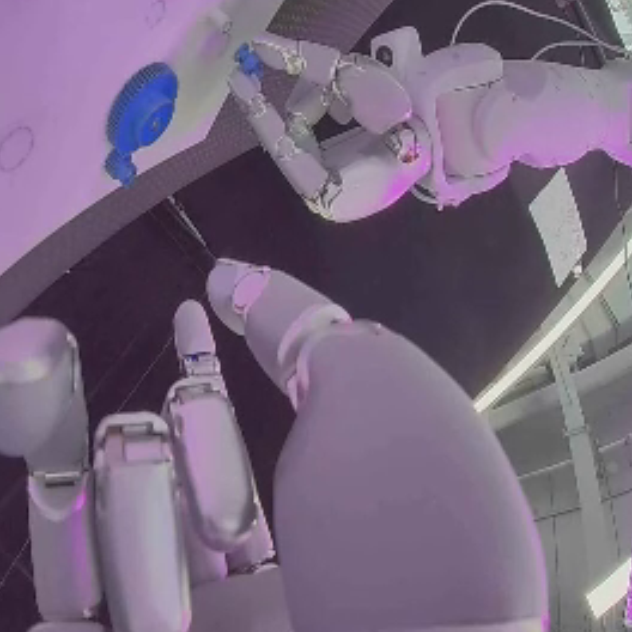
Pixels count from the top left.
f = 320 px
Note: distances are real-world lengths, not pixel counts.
**How far apart, point to point, are the spot at pixel (161,247) and the spot at pixel (197,44)?**
Roughly 0.734 m.

**Compute the norm of the vector from the spot at pixel (10,307) to the spot at pixel (183,197).**
roughly 0.705 m

**what is distance of the spot at pixel (3,262) to the camera**
0.161 m from the camera.

**I want to know how far the spot at pixel (209,68) is from the camera.**
The spot at pixel (209,68) sits about 0.258 m away.

**What depth does the camera see the spot at pixel (183,197) at?**
Roughly 0.849 m.

**I wonder if the spot at pixel (219,123) is further away from the camera than the spot at pixel (197,44).**
Yes.

**How far from the spot at pixel (219,123) is the spot at pixel (3,262)?**
roughly 0.286 m

